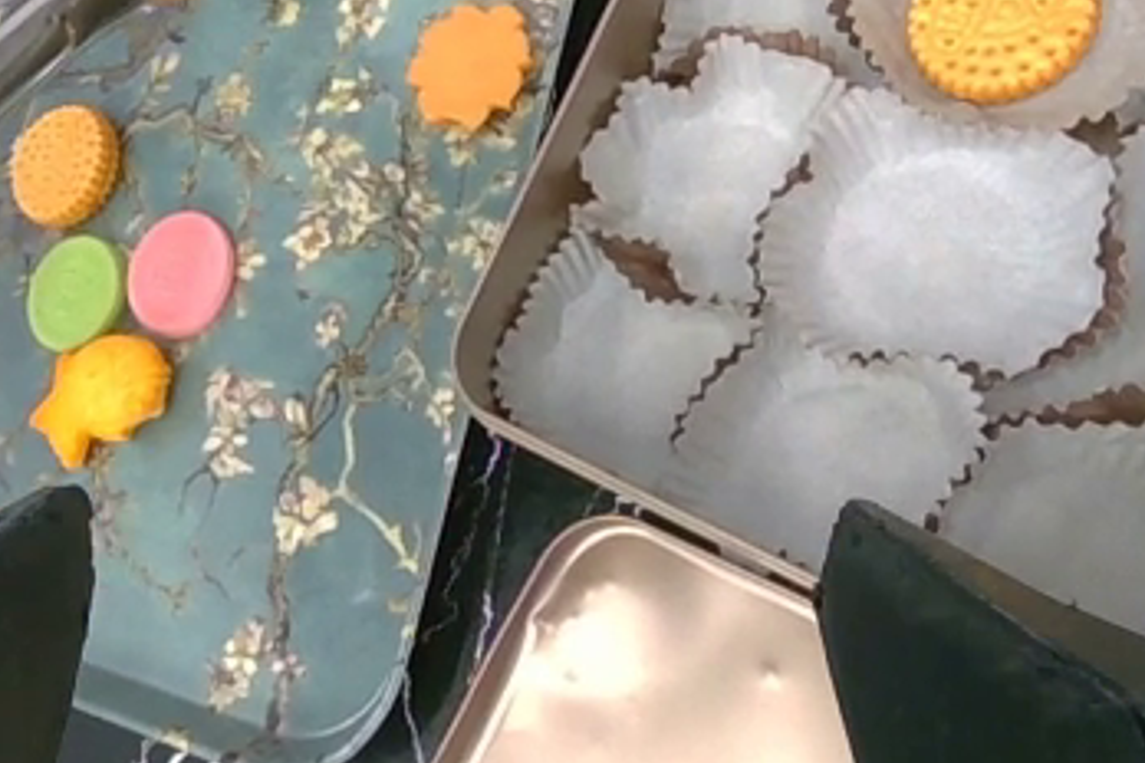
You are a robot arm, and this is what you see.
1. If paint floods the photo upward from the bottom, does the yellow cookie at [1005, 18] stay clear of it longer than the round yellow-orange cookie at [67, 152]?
yes
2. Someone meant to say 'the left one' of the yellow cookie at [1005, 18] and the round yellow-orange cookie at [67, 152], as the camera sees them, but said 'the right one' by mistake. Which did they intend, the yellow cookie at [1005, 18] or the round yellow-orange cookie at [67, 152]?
the round yellow-orange cookie
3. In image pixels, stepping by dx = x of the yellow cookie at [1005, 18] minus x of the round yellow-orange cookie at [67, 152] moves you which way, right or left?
right
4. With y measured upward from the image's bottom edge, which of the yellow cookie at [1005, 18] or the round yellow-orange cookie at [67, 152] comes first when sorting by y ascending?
the round yellow-orange cookie
